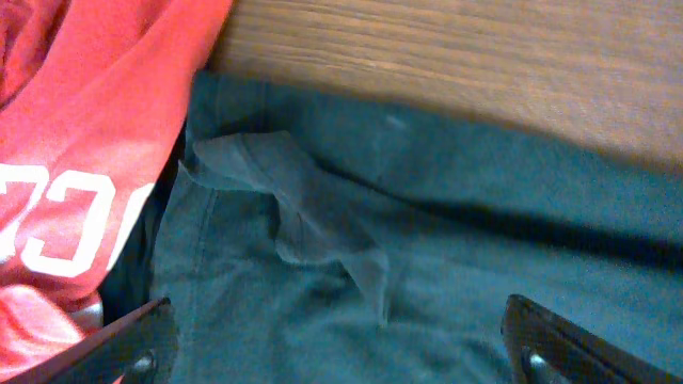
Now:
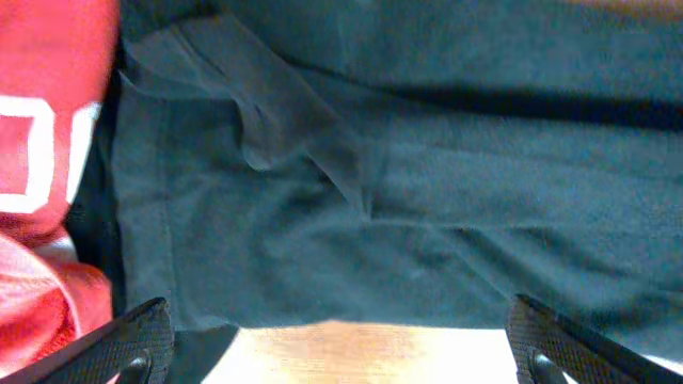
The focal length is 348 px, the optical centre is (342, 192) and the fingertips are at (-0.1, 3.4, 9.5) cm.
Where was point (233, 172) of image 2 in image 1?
[264, 261]
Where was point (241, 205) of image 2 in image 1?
[267, 292]
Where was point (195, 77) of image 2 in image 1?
[245, 176]
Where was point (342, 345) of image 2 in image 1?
out of view
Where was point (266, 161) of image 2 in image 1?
[297, 259]
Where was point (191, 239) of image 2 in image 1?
[215, 320]
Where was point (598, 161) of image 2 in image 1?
[599, 290]
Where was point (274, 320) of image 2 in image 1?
out of view
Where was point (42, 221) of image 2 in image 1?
[80, 286]
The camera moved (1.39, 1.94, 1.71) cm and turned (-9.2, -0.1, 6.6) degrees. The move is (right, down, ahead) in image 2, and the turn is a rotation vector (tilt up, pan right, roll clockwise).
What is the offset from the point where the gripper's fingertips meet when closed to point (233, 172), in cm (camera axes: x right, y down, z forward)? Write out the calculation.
Same point in image 1: (264, 261)
Lens distortion: small
Without the rotation = (264, 261) rotated by (9.2, 0.1, -6.6) degrees = (271, 213)
Parallax in y = 213 - 172 = 41 px
Pixels from centre = 213 - 192 = 21 px
Depth = (focal length × move down - pixels from centre × move ahead) / parallax = (348 × 1.94 - 21 × 1.71) / 41 = (675.12 - 35.91) / 41 = 639.21 / 41 = 15.6 cm
Right of the camera = (x - centre x) × depth / focal length = (233 - 342) × 15.6 / 348 = -4.9 cm
Down from the camera = (y - centre y) × depth / focal length = (172 - 192) × 15.6 / 348 = -0.9 cm
From the fingertips = (right, down, depth) - fingertips = (-4.9, -0.9, 15.6) - (-0.1, 3.4, 9.5) = (-4.8, -4.3, 6.1) cm
Between the fingers? no
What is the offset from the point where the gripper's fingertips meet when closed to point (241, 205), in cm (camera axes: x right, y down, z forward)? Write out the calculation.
Same point in image 1: (267, 292)
Lens distortion: small
Without the rotation = (267, 292) rotated by (9.2, 0.1, -6.6) degrees = (279, 241)
Parallax in x = 279 - 241 = 38 px
Pixels from centre = 279 - 342 = -63 px
Depth = (focal length × move right - pixels from centre × move ahead) / parallax = (348 × 1.39 - (-63) × 1.71) / 38 = (483.72 - (-107.73)) / 38 = 591.45 / 38 = 15.6 cm
Right of the camera = (x - centre x) × depth / focal length = (241 - 342) × 15.6 / 348 = -4.5 cm
Down from the camera = (y - centre y) × depth / focal length = (205 - 192) × 15.6 / 348 = 0.6 cm
From the fingertips = (right, down, depth) - fingertips = (-4.5, 0.6, 15.6) - (-0.1, 3.4, 9.5) = (-4.4, -2.8, 6.1) cm
Between the fingers? no
